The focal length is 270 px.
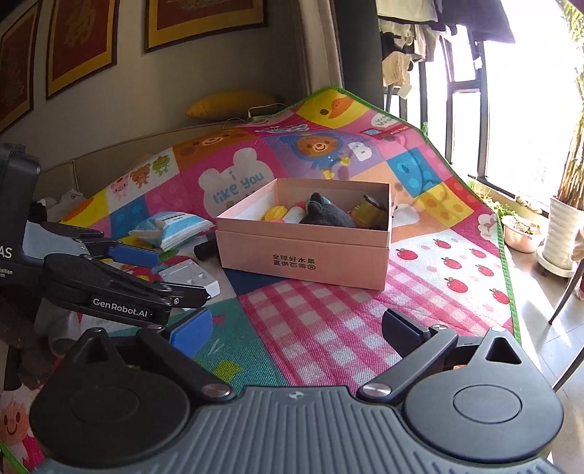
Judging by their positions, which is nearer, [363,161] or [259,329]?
[259,329]

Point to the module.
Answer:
[190,277]

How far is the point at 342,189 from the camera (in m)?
0.443

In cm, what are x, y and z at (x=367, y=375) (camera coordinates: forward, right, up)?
(18.7, 5.3, -9.8)

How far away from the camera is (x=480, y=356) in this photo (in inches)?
2.51

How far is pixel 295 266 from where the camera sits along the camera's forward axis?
0.992 feet

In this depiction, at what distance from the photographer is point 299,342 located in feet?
0.739

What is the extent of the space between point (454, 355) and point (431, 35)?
2.746 metres

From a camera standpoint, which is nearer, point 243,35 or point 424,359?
point 424,359

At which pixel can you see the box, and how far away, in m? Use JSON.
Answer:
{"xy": [303, 255], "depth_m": 0.292}

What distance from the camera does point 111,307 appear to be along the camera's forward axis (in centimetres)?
12.7

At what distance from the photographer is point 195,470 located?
3.2cm

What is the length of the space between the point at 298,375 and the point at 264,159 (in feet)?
1.446

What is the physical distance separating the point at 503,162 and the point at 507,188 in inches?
11.36

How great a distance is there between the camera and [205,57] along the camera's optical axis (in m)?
1.114

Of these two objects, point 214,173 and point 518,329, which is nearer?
point 518,329

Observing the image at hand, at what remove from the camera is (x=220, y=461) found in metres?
0.035

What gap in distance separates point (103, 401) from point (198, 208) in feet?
1.654

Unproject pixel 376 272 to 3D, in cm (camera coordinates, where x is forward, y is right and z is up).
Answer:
(27.5, 8.2, -2.7)
